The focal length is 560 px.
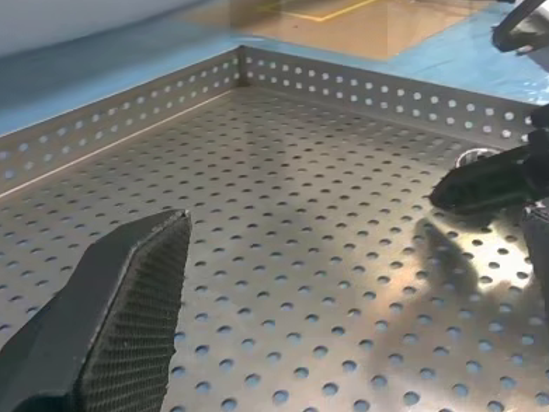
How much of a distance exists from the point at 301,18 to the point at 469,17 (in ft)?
0.765

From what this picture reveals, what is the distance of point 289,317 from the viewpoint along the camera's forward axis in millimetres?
268

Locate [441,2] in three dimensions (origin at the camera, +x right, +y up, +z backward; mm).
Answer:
(259, 317, -822)

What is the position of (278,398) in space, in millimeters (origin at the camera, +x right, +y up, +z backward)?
(2, -80, -231)

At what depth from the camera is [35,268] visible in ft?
1.036

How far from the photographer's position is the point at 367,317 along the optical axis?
264 millimetres

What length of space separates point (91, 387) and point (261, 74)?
49.6 cm

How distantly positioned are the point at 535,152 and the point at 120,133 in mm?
315

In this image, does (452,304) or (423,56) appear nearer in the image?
(452,304)

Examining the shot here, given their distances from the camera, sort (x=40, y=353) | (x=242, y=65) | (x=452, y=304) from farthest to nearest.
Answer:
(x=242, y=65) > (x=452, y=304) > (x=40, y=353)

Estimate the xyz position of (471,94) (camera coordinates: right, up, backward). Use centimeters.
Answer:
(15.3, 8.7, -41.6)

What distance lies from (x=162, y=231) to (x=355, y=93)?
41.0 centimetres

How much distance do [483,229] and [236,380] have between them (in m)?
0.174

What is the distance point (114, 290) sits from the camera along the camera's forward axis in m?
0.073

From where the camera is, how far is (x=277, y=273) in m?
0.298

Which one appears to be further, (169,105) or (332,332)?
(169,105)

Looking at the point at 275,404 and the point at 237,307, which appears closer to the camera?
the point at 275,404

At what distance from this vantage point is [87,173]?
1.343ft

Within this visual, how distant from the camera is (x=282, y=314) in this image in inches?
10.65

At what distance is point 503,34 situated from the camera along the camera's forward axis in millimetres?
269

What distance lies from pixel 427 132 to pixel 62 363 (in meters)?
0.409

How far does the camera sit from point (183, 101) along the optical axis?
1.628 feet

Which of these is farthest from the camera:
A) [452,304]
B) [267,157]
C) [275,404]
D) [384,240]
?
[267,157]
